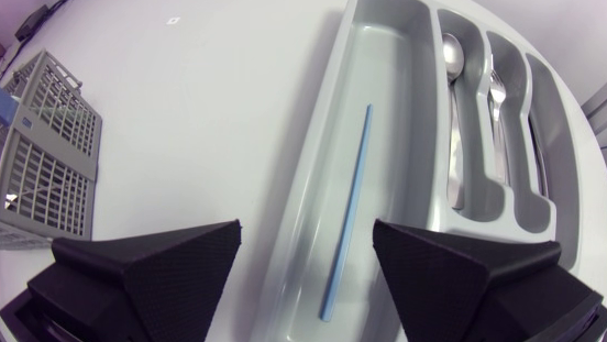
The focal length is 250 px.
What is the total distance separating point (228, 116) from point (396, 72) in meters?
0.171

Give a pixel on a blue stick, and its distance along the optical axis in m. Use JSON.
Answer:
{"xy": [350, 213], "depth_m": 0.179}

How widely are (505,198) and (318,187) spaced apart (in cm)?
14.0

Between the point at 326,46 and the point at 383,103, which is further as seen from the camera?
the point at 326,46

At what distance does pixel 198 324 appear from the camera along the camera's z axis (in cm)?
6.7

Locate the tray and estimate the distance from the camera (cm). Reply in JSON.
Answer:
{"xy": [399, 175], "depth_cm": 18.9}

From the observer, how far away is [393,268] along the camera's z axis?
8.7 centimetres

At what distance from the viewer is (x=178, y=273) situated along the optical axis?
59 millimetres

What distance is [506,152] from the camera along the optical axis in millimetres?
193

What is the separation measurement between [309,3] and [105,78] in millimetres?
290

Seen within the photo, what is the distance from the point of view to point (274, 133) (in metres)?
0.204

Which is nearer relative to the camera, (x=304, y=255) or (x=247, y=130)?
(x=304, y=255)

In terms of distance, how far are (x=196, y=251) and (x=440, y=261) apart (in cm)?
7.1

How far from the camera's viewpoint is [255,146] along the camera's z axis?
0.199 m

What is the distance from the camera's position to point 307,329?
0.487 ft

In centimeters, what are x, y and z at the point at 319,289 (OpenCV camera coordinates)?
(1.1, 8.2, 15.9)

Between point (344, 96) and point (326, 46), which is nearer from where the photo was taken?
point (344, 96)

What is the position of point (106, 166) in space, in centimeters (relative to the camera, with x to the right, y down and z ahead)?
(-19.6, -0.2, 19.2)

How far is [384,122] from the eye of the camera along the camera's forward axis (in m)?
0.207
